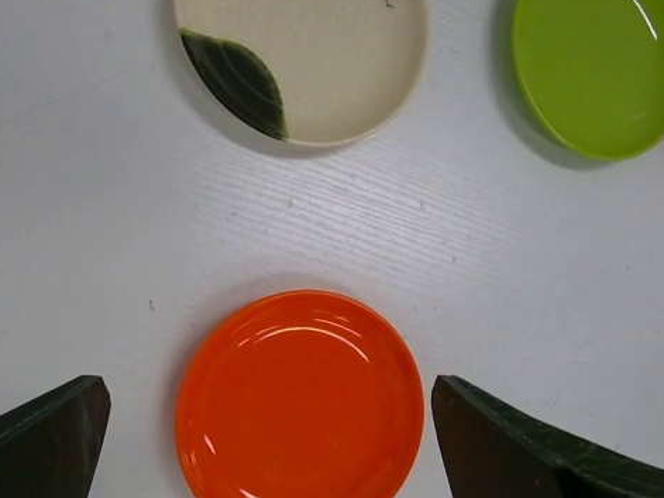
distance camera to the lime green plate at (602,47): 14.7 in.
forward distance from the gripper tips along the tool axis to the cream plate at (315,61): 9.5 in.
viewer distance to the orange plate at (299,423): 12.8 in.
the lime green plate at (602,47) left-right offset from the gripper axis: Right 8.7 in.
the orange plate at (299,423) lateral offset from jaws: Right 0.5 in.
